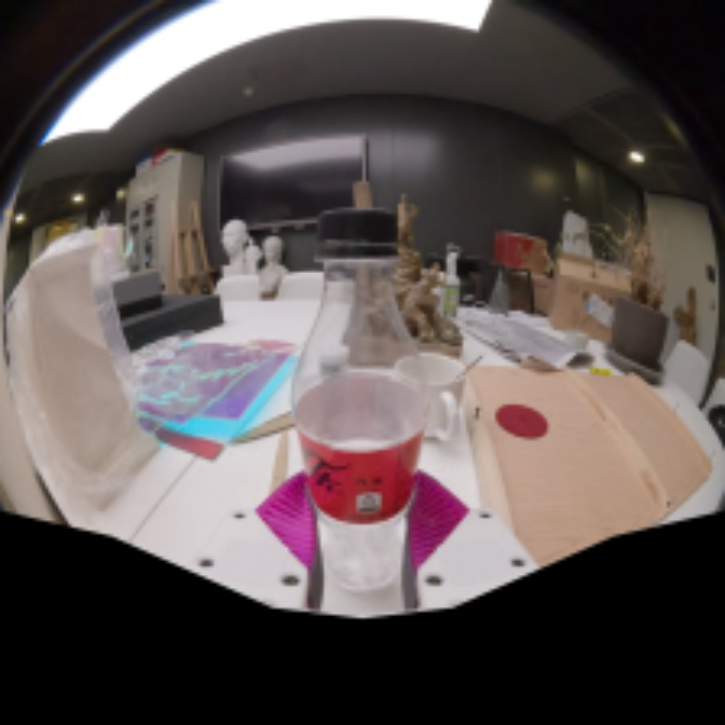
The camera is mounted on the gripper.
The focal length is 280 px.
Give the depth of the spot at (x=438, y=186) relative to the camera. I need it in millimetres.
I'd say 2130 mm.
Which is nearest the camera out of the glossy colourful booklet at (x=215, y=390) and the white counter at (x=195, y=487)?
Looks like the white counter.
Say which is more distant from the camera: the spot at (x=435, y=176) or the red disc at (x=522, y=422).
The spot at (x=435, y=176) is more distant.
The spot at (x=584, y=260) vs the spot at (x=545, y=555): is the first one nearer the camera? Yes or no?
No
